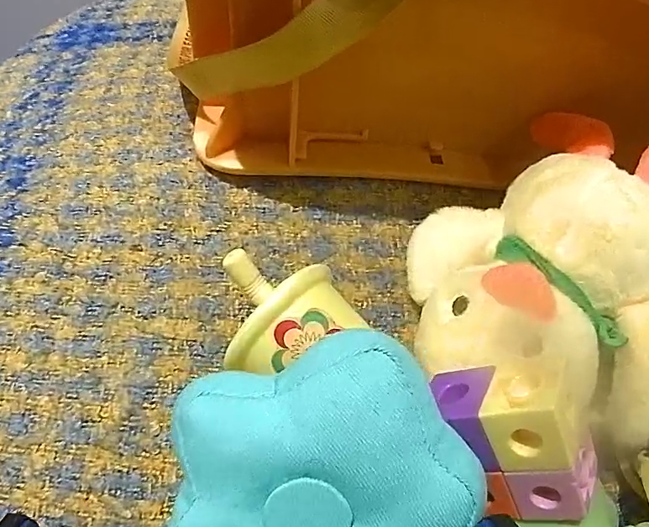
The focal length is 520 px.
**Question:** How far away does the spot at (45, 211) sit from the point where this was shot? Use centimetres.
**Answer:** 19.2 centimetres.

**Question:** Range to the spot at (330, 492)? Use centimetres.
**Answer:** 10.1 centimetres.

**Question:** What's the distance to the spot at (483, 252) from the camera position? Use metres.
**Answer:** 0.152 metres.

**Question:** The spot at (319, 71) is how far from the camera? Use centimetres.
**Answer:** 18.3 centimetres.

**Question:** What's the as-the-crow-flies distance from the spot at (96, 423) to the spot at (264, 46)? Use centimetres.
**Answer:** 13.3 centimetres.

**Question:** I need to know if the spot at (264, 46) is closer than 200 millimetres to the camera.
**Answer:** Yes.

